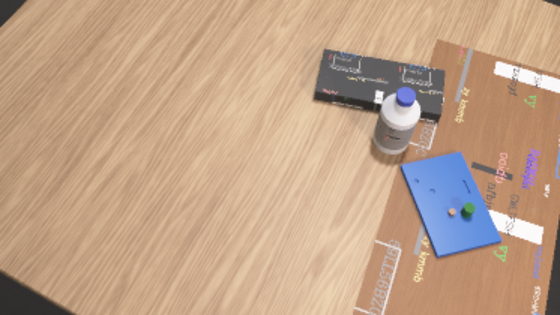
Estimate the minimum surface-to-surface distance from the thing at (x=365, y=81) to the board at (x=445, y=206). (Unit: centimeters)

7 centimeters

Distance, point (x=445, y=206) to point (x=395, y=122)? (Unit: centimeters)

16 centimeters

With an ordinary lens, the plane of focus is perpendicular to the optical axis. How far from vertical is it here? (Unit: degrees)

62°

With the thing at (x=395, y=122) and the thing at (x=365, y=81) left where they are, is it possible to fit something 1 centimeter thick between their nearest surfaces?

yep

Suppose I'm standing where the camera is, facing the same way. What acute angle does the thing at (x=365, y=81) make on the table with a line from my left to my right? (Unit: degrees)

12°

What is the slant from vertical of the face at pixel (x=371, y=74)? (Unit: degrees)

90°

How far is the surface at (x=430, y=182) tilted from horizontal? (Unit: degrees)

1°

